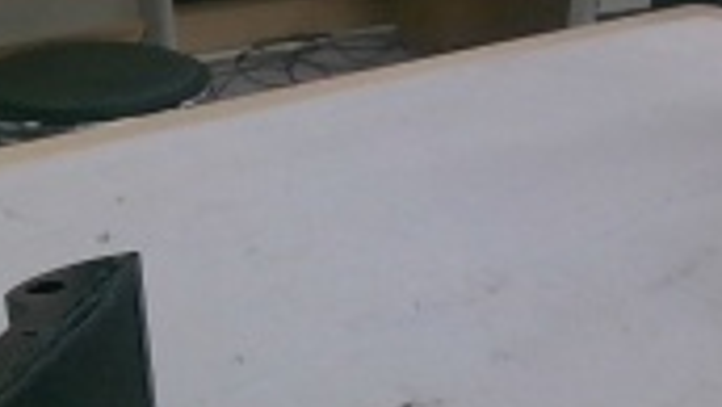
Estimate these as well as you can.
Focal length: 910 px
| the surface at x=6, y=195 to the surface at x=304, y=220 straight line | 12.8 centimeters |
| the surface at x=291, y=400 to the surface at x=656, y=358 dist | 11.6 centimeters |
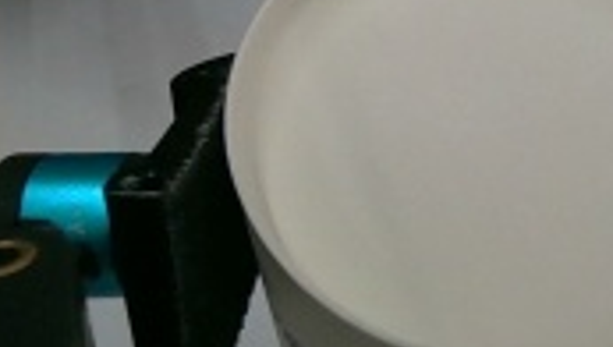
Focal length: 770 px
| the surface at x=115, y=331 to the surface at x=30, y=281 straight line | 17.9 centimeters |
| the surface at x=178, y=260 to the surface at x=480, y=47 dist | 3.8 centimeters |
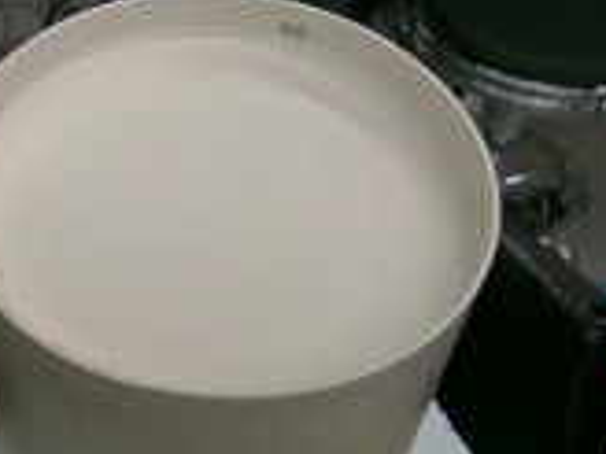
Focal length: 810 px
| the surface at x=278, y=112 to the surface at x=452, y=142 straight line | 2.0 centimeters |
| the surface at x=508, y=252 to the surface at x=537, y=418 dist | 1.8 centimeters |
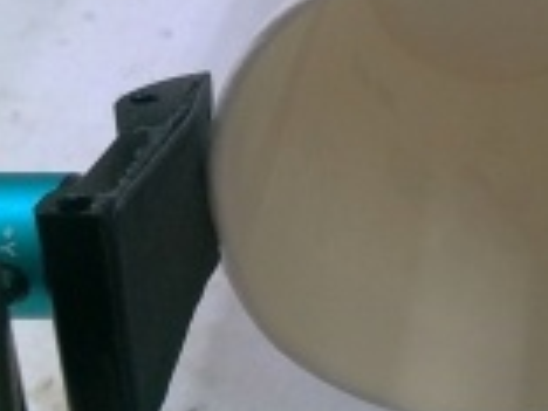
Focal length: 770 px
| the surface at x=497, y=100 to the surface at x=275, y=219 straight line | 7.0 centimeters |
| the surface at x=458, y=15 to the surface at x=514, y=335 dist | 7.4 centimeters |
